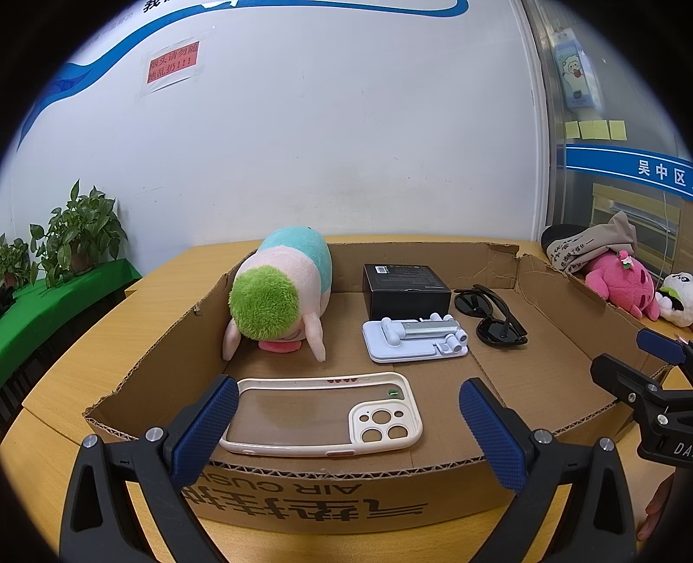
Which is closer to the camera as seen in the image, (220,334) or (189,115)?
(220,334)

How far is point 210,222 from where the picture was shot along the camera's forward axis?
0.789 m

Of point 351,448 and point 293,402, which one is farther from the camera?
point 293,402

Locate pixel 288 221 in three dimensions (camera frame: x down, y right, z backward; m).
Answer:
(-0.250, -0.189, -0.813)

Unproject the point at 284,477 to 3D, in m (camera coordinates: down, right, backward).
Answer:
(0.061, -0.022, -0.075)

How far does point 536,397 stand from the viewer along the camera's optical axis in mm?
190

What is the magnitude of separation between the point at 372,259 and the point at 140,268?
0.971 meters

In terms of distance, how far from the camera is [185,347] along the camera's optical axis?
0.173 m

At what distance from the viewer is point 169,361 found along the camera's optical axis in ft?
0.496

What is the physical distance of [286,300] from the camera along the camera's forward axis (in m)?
0.210

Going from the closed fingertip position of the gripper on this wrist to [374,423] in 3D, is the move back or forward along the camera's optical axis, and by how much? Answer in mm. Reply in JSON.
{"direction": "forward", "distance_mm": 52}

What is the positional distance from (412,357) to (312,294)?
0.372 feet

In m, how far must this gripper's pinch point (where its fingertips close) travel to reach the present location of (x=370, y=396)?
0.093

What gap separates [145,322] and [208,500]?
34.0cm

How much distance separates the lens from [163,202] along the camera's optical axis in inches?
28.91

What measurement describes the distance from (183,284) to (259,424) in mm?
409

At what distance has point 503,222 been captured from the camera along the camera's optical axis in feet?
2.792

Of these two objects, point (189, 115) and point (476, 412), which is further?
point (189, 115)

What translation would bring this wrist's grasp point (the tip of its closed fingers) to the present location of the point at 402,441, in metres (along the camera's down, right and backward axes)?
(0.062, 0.037, -0.030)

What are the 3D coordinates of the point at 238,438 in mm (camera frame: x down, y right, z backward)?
(103, -82, -168)

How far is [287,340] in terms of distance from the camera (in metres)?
0.241

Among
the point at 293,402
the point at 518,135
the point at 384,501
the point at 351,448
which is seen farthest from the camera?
the point at 518,135

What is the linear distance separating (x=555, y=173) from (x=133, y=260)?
172.6 cm

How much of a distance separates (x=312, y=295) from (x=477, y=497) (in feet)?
0.684

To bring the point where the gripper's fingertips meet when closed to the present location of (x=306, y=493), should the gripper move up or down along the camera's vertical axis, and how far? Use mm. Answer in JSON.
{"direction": "down", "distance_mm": 38}

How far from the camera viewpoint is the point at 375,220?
0.830 meters

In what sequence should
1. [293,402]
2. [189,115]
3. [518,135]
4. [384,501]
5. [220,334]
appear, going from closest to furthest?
[384,501] < [293,402] < [220,334] < [189,115] < [518,135]
